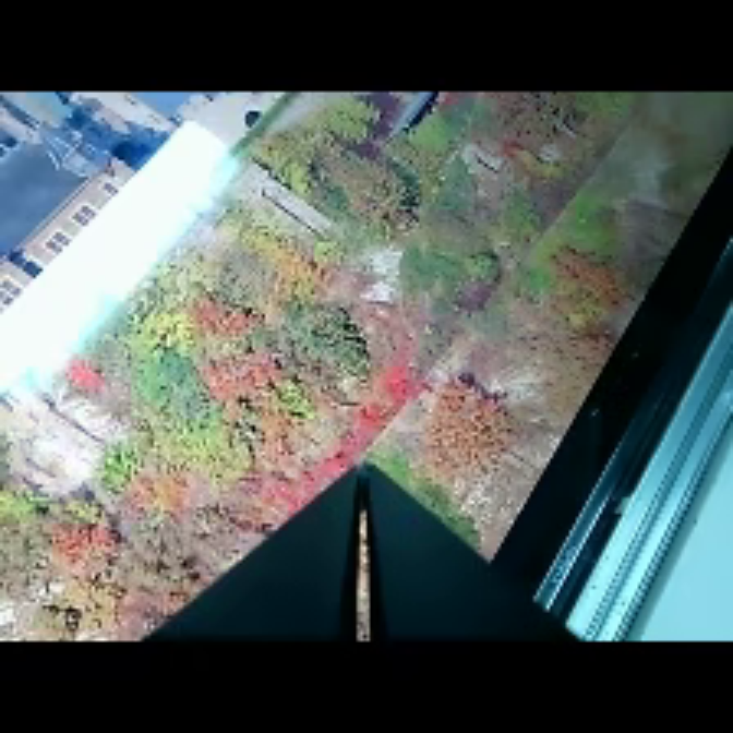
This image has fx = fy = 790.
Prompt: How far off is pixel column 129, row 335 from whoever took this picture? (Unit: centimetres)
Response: about 49.0 centimetres

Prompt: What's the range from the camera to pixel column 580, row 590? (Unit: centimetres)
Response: about 52.2 centimetres

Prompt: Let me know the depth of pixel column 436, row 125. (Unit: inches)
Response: about 22.6 inches

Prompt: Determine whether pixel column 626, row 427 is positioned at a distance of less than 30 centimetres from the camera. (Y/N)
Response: N

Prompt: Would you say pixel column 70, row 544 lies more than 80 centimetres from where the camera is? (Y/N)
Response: N

